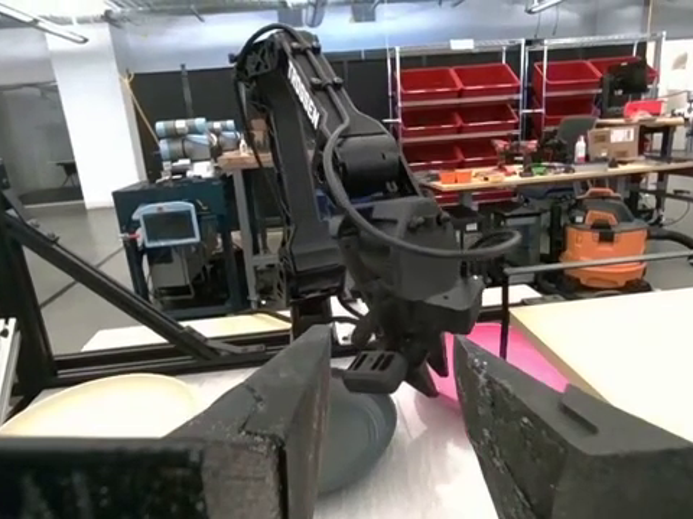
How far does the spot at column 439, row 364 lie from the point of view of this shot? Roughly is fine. About 0.49 meters
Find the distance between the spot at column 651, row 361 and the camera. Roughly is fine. About 0.30 meters
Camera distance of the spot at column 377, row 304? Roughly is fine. About 0.43 meters
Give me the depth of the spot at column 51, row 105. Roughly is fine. About 4.81 meters
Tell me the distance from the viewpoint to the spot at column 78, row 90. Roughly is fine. About 4.74 meters
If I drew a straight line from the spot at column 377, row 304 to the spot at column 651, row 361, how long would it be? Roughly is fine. About 0.22 meters
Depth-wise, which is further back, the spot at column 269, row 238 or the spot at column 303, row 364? The spot at column 269, row 238
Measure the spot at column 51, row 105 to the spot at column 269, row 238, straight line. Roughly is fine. About 3.37 meters
